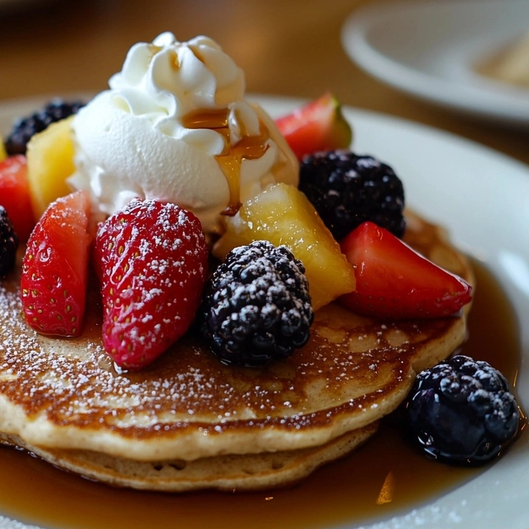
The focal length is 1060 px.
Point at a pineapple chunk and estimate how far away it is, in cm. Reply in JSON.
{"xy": [297, 235], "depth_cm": 22.4}
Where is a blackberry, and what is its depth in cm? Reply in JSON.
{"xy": [257, 305], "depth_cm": 20.2}
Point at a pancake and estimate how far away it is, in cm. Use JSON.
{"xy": [111, 402], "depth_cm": 20.7}
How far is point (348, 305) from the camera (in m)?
0.233
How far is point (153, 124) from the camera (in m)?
0.232
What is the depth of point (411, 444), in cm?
21.3
